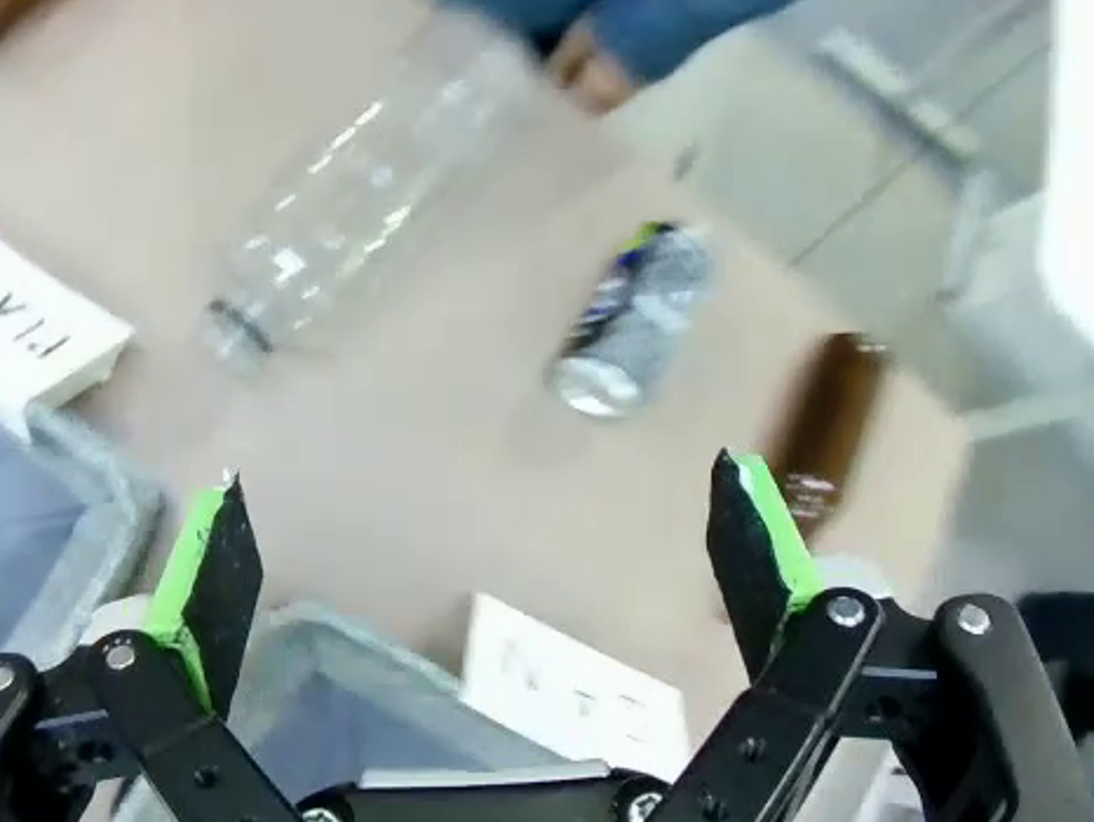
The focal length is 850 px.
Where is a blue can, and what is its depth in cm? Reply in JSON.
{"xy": [635, 320], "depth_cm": 45.9}
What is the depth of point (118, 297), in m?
0.443
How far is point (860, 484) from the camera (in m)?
0.515
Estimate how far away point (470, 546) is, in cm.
44.9
